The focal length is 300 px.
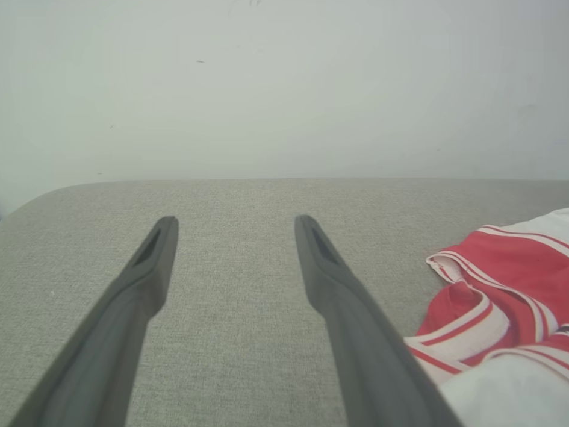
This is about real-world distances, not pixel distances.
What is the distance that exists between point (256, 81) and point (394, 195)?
1.131 ft

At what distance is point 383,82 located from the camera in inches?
22.87

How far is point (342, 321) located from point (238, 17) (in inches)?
23.02

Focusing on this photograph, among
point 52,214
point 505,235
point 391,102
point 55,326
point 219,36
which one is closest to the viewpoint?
point 55,326

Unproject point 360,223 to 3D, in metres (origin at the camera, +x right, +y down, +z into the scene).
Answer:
(0.086, 0.011, 0.348)

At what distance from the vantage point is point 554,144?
66.8 cm

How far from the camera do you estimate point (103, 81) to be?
54.5 cm

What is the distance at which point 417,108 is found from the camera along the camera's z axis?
2.007 ft

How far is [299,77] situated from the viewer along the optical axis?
56.6cm

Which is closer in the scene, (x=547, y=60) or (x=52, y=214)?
(x=52, y=214)

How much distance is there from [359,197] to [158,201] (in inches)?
10.84

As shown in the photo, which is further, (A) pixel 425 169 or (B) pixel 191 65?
(A) pixel 425 169

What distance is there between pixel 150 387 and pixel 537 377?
21.5 cm

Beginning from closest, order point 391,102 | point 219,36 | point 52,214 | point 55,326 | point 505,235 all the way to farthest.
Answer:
point 55,326, point 505,235, point 52,214, point 219,36, point 391,102

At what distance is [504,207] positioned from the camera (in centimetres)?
39.0

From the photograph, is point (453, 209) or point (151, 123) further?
point (151, 123)

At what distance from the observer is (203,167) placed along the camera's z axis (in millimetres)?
653

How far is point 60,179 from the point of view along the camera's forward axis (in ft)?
2.147

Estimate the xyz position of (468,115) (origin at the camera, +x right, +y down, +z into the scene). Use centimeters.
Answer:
(37.2, -20.0, 62.6)

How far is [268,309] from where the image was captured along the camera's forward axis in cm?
23.9

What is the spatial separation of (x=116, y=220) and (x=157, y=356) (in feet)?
0.699

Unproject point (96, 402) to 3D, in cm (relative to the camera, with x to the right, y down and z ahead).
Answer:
(-3.5, 3.5, 5.0)

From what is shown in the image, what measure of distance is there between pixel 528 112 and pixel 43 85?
1.008 metres
